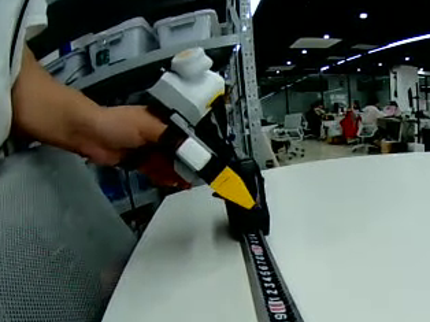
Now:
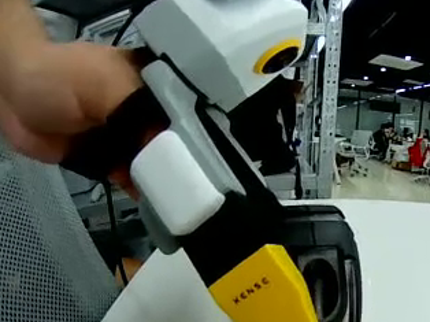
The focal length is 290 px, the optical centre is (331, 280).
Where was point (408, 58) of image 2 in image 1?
[327, 36]
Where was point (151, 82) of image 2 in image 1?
[176, 122]
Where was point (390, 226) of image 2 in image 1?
[301, 176]
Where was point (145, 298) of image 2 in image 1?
[158, 235]
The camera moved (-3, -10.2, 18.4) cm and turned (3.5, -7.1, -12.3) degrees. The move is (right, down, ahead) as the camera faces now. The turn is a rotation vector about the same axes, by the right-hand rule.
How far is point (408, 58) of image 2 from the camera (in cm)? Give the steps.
Same point in image 1: (327, 36)
Lens distortion: too large to triangulate
Depth ~ 396.0 cm
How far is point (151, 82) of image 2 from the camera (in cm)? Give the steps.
Same point in image 1: (176, 122)
Lens distortion: too large to triangulate
Depth ~ 6.8 cm
